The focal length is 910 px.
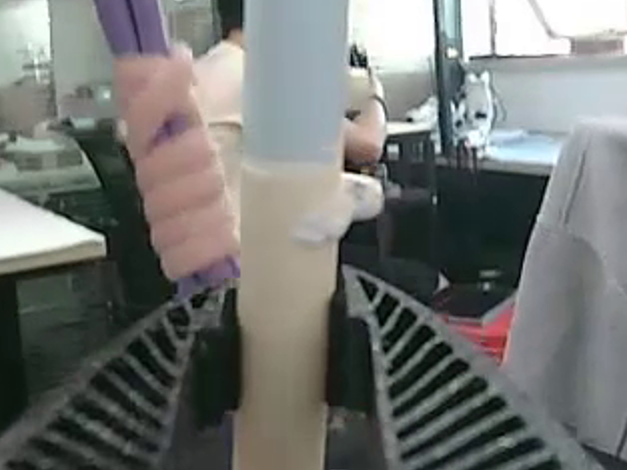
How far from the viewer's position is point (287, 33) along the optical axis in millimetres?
107

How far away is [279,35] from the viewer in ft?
0.35

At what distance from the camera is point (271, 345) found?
12.4 cm

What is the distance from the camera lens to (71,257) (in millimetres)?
1346

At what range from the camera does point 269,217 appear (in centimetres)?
11.7

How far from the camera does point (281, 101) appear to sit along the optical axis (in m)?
0.11

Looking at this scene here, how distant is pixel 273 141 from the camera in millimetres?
113
